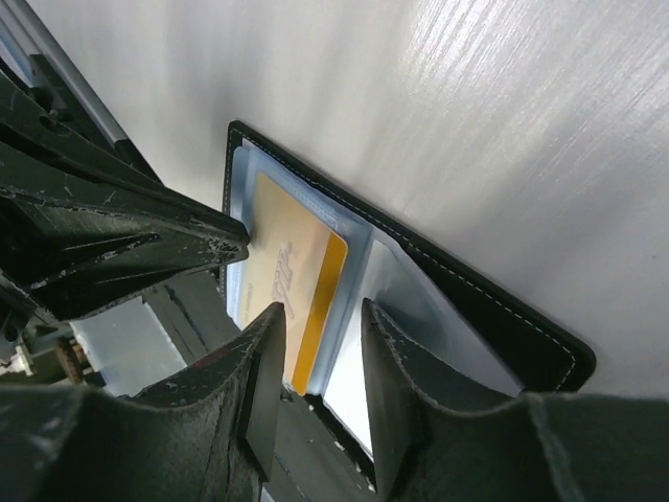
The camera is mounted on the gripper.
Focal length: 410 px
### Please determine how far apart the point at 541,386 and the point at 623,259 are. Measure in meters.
I'd say 0.039 m.

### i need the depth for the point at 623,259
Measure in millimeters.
Roughly 88 mm.

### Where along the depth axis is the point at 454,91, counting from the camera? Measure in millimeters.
The point at 454,91 sits about 104 mm away.

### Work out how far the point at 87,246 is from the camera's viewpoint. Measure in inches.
Roughly 6.1 in from the viewpoint.

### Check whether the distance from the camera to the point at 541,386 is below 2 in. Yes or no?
no

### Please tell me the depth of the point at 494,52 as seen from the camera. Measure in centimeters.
Somewhere near 9.4 cm.

